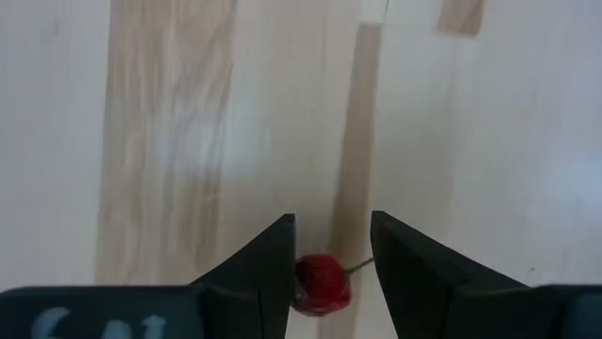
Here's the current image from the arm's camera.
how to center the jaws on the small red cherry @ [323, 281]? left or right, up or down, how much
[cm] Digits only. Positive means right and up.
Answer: -0.4, -1.4
